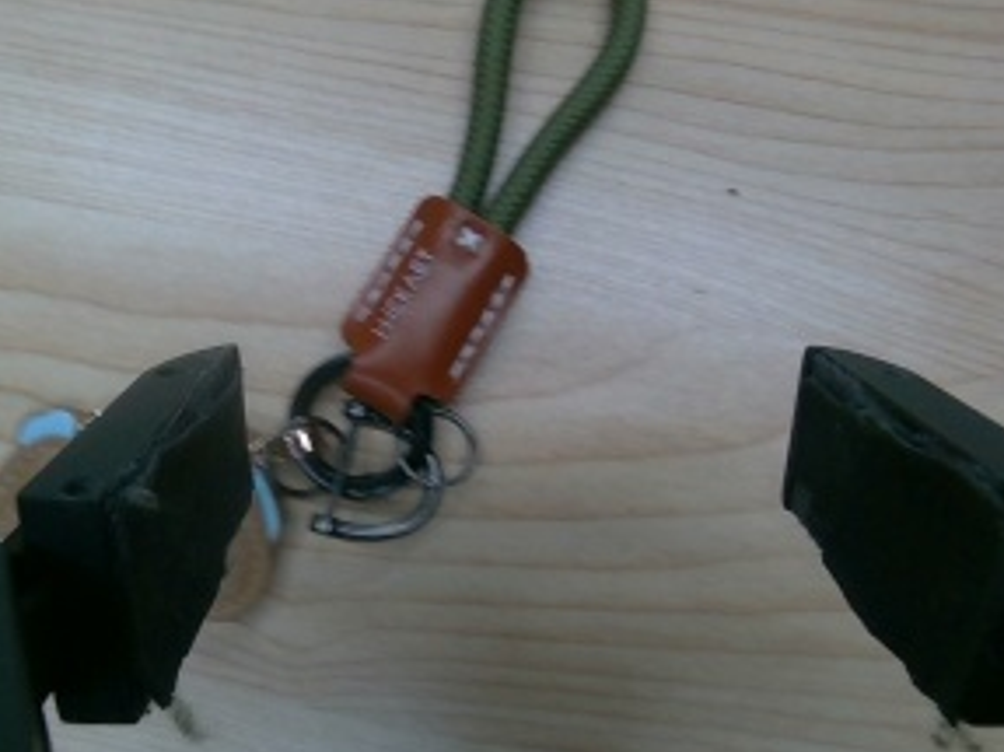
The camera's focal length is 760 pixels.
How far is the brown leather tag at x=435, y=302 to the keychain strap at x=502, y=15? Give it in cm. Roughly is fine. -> Looks like 6 cm.
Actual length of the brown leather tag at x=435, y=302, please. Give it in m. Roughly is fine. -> Best guess, 0.04 m.
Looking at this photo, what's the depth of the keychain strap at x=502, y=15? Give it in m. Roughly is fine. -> Approximately 0.14 m.
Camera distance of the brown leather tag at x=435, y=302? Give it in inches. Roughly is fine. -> Its depth is about 5 in.
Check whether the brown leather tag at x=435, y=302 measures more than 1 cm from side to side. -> yes
